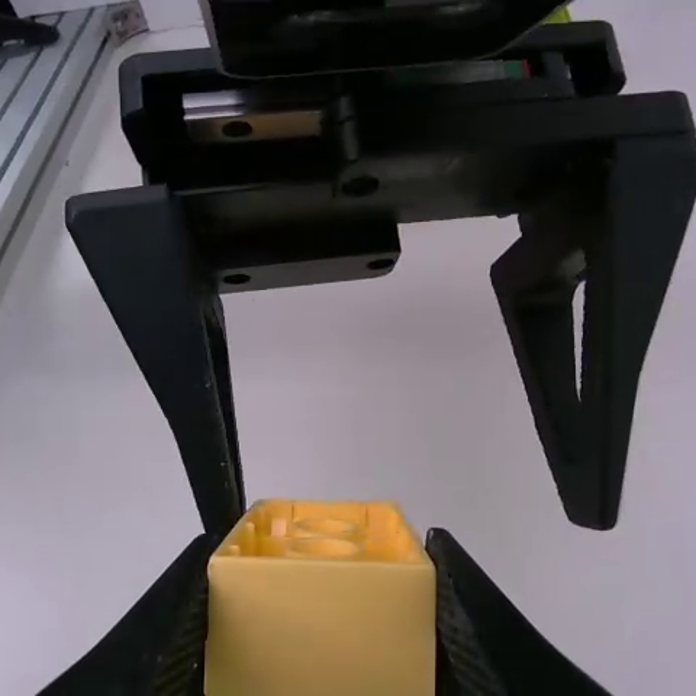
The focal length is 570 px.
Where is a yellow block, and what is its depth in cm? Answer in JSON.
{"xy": [324, 586], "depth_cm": 7.6}
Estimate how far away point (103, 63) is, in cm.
69.0
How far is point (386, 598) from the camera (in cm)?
7.6
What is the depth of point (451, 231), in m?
0.432
